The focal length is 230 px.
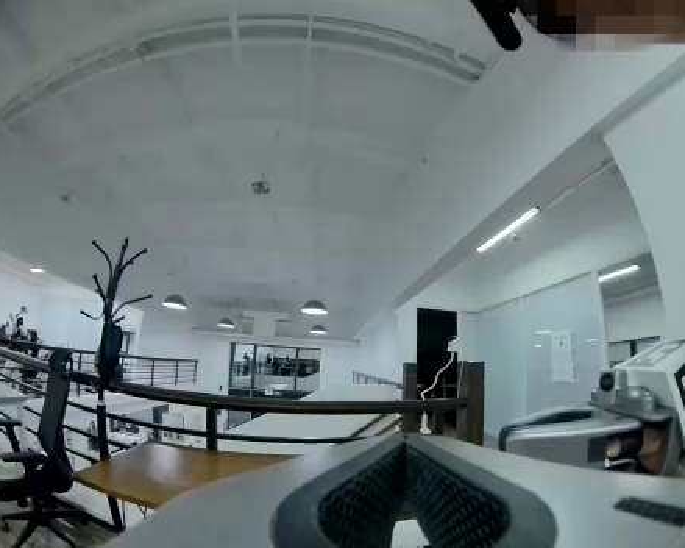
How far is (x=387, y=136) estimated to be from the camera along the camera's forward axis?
2613 millimetres

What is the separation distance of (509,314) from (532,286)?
66.9 cm

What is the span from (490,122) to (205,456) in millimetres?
2680

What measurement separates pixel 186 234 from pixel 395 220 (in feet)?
13.595

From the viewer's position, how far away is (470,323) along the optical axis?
4.122 m

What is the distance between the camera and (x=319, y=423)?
8.065ft

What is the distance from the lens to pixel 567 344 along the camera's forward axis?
2.048 metres

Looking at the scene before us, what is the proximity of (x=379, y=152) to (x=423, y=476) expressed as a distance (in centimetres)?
319.7

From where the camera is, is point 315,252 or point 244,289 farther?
point 244,289

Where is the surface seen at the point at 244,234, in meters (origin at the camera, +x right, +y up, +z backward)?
(-1.919, 0.790, -4.705)

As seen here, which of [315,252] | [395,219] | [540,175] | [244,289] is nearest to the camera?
[540,175]

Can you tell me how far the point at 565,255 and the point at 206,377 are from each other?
910.0 centimetres

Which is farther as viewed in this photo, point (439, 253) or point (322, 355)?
point (322, 355)

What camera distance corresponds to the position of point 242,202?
386.9 centimetres

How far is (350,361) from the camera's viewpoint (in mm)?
7495

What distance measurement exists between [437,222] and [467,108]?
107.6cm

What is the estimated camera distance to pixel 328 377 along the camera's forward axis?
7273 mm

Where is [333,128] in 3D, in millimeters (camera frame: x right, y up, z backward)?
(-154, 1646, -2613)

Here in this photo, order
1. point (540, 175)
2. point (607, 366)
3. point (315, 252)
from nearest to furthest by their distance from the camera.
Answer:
point (540, 175) < point (607, 366) < point (315, 252)

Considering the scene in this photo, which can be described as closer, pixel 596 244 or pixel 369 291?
pixel 596 244

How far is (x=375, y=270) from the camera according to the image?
4.800m

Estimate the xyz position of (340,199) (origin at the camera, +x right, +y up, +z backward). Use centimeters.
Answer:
(-4.1, 114.6, -368.2)

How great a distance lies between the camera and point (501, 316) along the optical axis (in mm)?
3457
